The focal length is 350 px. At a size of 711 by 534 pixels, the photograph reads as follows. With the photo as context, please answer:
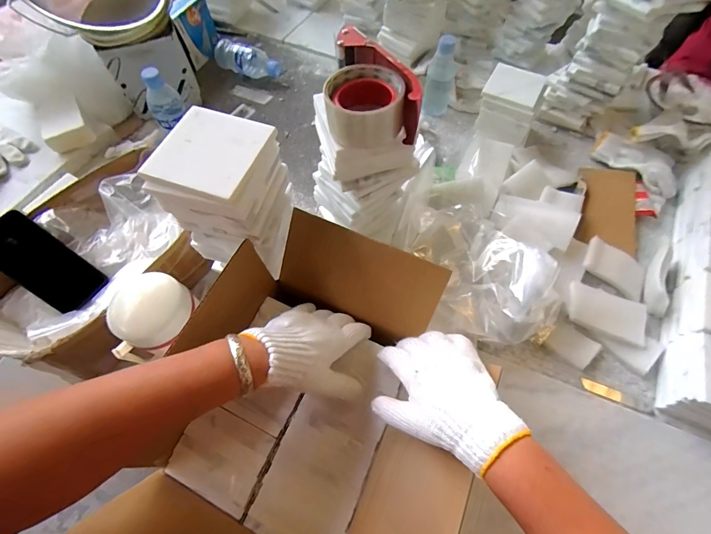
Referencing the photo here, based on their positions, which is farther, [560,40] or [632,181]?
[560,40]

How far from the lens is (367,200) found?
0.48 metres

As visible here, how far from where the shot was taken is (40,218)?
540 mm

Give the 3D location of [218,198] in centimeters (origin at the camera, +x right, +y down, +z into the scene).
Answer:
(-12.9, -6.5, 32.7)

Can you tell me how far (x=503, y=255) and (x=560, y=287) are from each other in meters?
0.11

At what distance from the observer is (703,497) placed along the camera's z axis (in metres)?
0.45

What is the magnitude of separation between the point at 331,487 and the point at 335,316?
0.615 feet

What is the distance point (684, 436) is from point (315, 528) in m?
0.52

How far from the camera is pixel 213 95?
805 millimetres

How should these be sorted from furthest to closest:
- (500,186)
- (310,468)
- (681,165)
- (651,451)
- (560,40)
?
1. (560,40)
2. (681,165)
3. (500,186)
4. (651,451)
5. (310,468)

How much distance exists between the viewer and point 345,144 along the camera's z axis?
381 millimetres

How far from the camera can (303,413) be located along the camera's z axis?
1.354 ft

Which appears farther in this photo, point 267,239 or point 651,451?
point 651,451

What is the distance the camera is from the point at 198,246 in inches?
18.10

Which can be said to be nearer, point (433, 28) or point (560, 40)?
point (433, 28)

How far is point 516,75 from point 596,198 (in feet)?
0.94

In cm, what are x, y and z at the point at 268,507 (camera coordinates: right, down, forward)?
(-9.2, 25.5, 37.0)

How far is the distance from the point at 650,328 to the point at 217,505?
0.69 metres

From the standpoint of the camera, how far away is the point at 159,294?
1.449 feet

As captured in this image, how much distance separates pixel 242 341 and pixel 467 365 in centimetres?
21.7

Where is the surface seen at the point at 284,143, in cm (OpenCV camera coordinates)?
(-15.4, -26.9, 75.6)

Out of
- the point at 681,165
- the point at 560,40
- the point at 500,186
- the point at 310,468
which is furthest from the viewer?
the point at 560,40

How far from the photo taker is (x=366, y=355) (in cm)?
43.6
